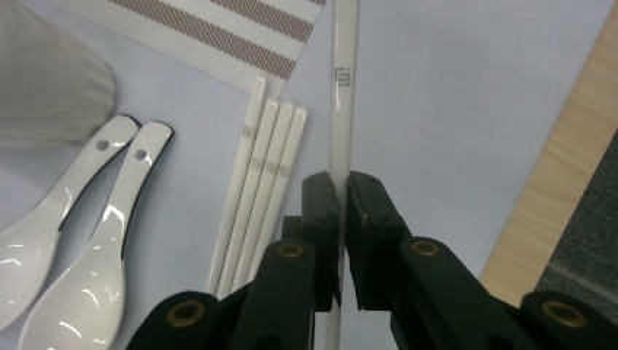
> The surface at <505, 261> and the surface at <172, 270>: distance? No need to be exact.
Somewhere around 7 in.
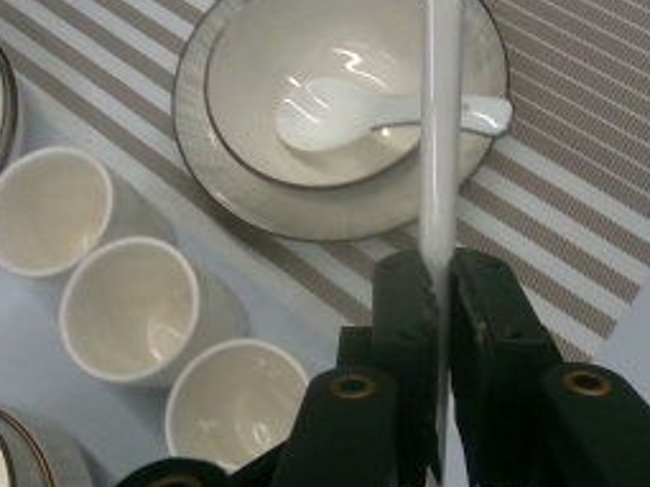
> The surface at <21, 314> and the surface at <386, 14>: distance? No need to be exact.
Somewhere around 10 in.
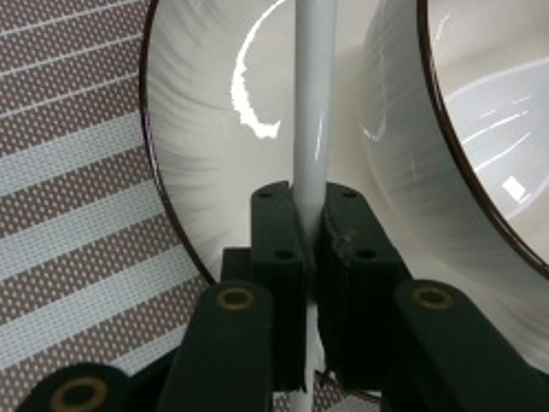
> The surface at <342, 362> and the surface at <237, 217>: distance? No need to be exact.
Somewhere around 3 in.
